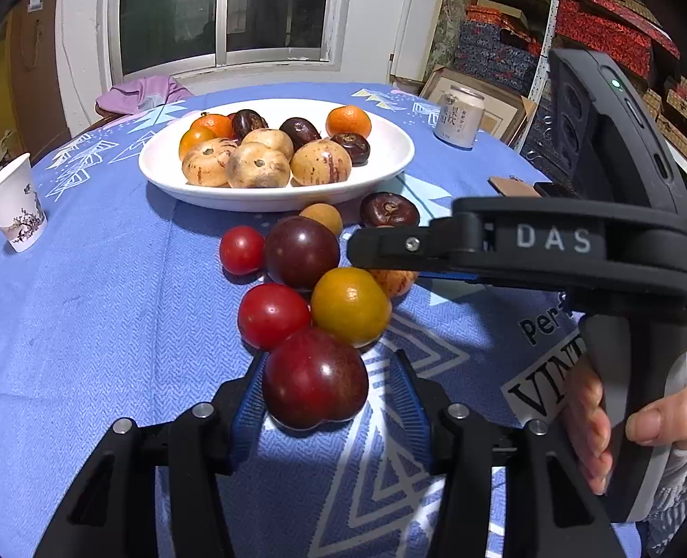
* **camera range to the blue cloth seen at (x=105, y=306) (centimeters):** 12.5
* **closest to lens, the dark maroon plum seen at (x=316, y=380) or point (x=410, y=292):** dark maroon plum seen at (x=316, y=380)
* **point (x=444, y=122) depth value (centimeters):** 35.1
